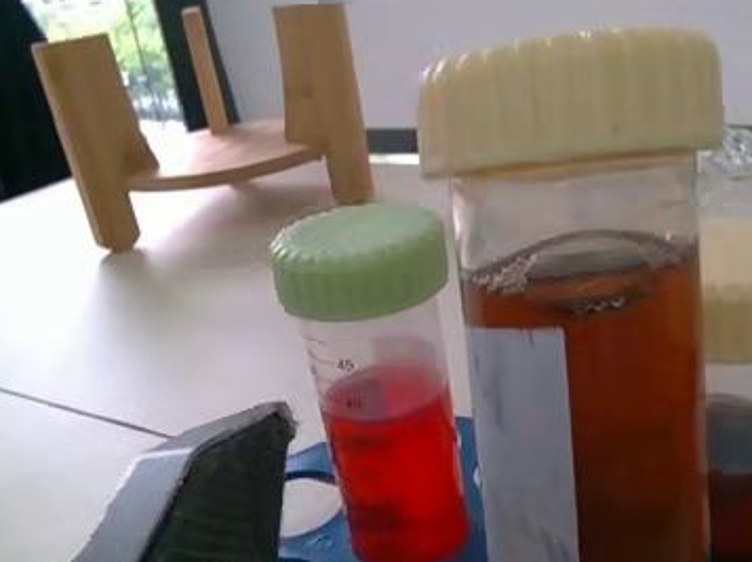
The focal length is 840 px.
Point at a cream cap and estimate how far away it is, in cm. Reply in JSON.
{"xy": [576, 95], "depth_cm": 8.3}
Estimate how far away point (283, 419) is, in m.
0.10
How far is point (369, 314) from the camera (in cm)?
16.4
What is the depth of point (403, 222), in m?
0.18
